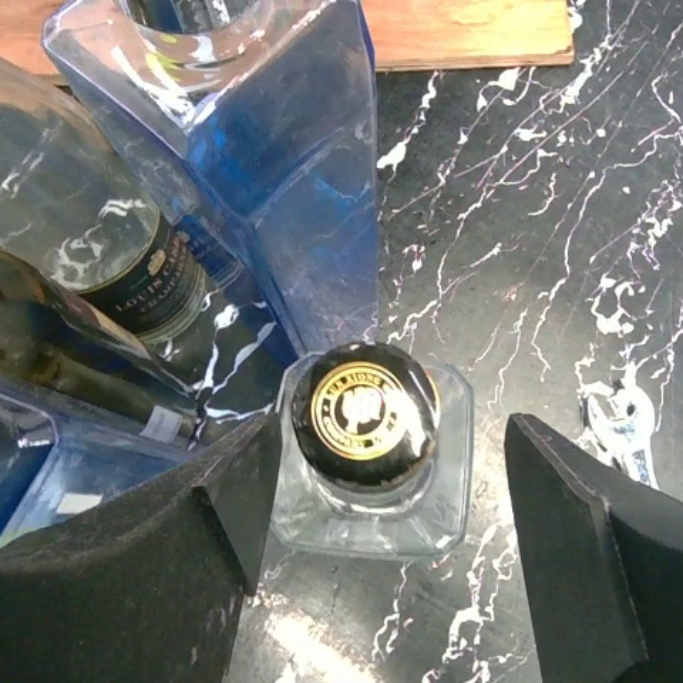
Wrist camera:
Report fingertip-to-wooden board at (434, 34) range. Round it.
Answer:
40 centimetres
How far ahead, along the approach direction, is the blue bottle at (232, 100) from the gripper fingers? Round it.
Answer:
5 centimetres
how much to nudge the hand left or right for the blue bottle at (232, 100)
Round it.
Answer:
left 3 centimetres
